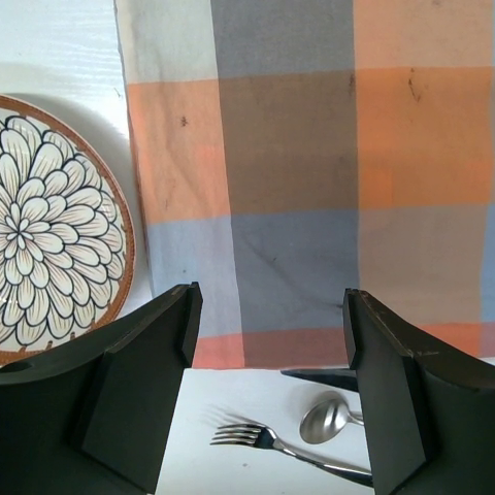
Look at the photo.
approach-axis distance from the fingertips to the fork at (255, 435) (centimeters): 2.6
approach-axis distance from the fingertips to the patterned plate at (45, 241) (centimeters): 12.6
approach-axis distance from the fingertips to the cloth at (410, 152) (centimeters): 17.5
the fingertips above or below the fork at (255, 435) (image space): above
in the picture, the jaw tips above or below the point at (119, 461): above
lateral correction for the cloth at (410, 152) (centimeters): 10.1 to the right
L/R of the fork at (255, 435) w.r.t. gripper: left
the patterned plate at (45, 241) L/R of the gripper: left
